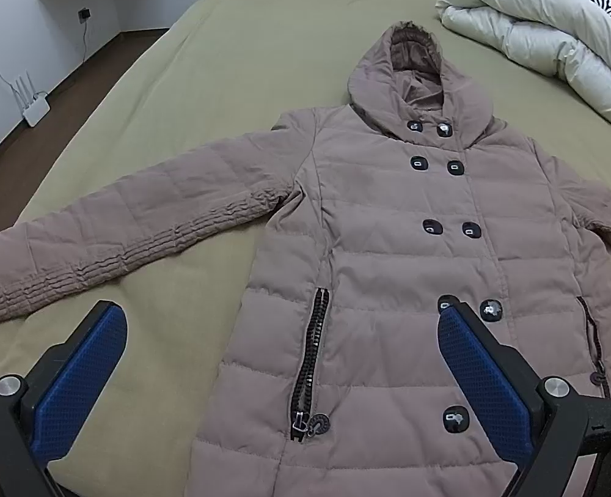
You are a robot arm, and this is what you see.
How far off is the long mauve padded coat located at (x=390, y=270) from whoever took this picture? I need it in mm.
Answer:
about 418 millimeters
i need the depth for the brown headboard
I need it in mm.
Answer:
not in frame
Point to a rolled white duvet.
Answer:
(x=580, y=49)
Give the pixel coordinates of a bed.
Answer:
(x=196, y=61)
